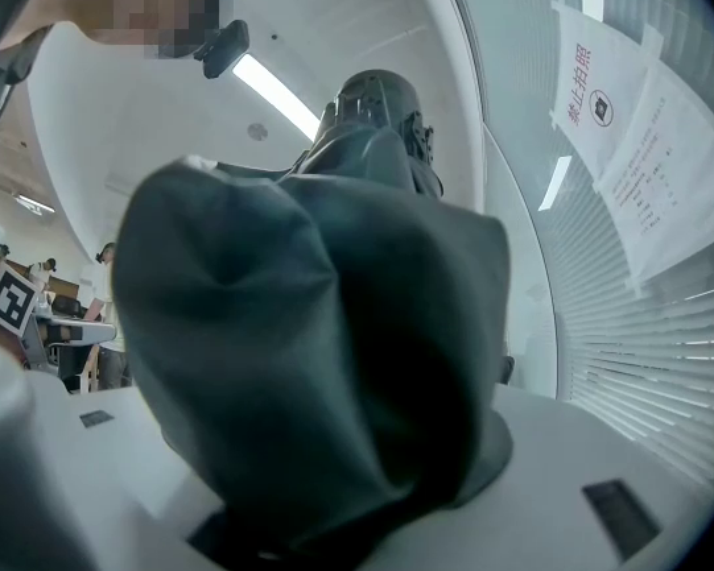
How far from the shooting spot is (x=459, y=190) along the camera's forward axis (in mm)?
3201

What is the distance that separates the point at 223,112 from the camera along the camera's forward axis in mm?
1627

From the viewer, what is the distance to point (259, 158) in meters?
2.517

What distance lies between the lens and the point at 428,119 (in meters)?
1.946

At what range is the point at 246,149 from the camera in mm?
2293

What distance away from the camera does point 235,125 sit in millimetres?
1867

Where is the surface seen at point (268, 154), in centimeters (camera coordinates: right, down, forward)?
(-130.7, -198.1, 246.7)

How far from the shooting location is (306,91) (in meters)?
1.588

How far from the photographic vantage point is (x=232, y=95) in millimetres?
1456

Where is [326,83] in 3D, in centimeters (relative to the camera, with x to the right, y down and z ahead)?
(-26.4, -217.7, 153.2)

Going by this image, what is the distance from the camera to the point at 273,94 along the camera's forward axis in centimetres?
103.6
